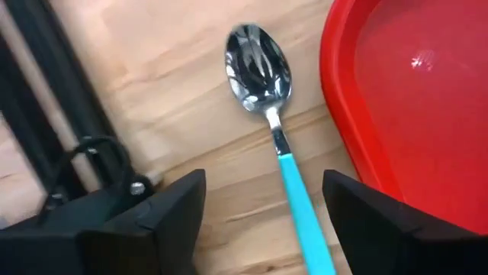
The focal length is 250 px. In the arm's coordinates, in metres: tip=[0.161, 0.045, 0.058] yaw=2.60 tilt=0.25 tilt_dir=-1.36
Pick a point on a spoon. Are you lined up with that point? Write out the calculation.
Spoon: at (262, 68)
Going straight down, the gripper lands at: (276, 151)
Error right in the picture: about -0.010 m
Error up in the picture: about 0.056 m
Picture right, in the arm's axes = (cos(yaw), sin(yaw)) = (cos(2.60), sin(2.60)) = (-0.857, 0.516)
Picture up, in the arm's axes = (-sin(yaw), cos(yaw)) = (-0.516, -0.857)
Move = error right * picture right + error up * picture up = -0.010 * (-0.857, 0.516) + 0.056 * (-0.516, -0.857) = (-0.020, -0.053) m
New position = tip + move = (0.161, 0.045) + (-0.020, -0.053) = (0.141, -0.008) m
Distance to move = sqrt((-0.020)^2 + (-0.053)^2) = 0.057 m
Lined up (within 0.02 m)? 0.057 >= 0.02, so no
